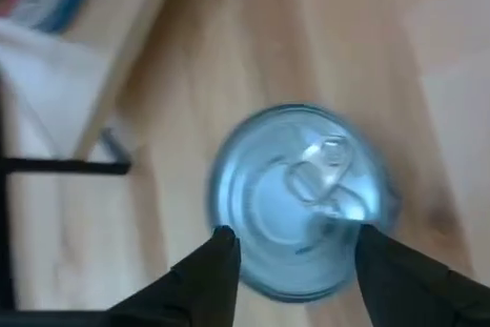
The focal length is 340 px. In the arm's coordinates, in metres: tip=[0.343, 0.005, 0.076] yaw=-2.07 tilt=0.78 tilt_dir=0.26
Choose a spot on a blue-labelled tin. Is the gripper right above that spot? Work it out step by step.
Blue-labelled tin: at (300, 203)
Where the gripper would land: (319, 244)
Error right in the image: about -0.005 m
Error up in the image: about 0.015 m
Image right, in the arm's axes = (cos(yaw), sin(yaw)) = (cos(-2.07), sin(-2.07)) = (-0.479, -0.878)
Image up, in the arm's axes = (-sin(yaw), cos(yaw)) = (0.878, -0.479)
Move = error right * image right + error up * image up = -0.005 * (-0.479, -0.878) + 0.015 * (0.878, -0.479) = (0.016, -0.003) m
Goal = tip + move = (0.343, 0.005) + (0.016, -0.003) = (0.359, 0.002) m
Distance to move = sqrt(0.016^2 + (-0.003)^2) = 0.016 m
Lined up (within 0.02 m)? 0.016 < 0.02, so yes
